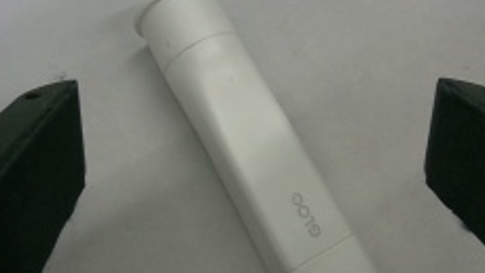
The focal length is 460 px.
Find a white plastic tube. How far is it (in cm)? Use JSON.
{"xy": [248, 136], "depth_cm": 11.1}
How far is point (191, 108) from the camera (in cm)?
11.9
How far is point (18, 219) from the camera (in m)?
0.069
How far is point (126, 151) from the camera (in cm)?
12.8
